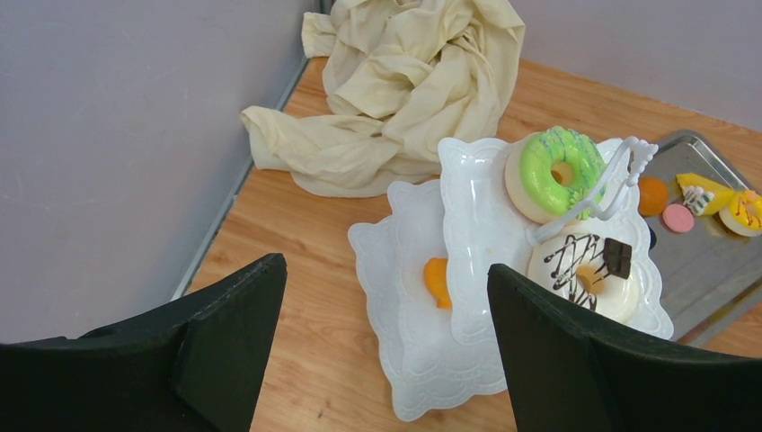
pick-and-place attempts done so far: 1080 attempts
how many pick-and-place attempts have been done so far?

1080 attempts have been done so far.

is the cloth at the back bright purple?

no, it's cream coloured

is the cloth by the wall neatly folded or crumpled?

crumpled in a heap

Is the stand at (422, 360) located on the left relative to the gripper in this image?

no

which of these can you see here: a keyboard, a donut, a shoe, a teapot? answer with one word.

donut

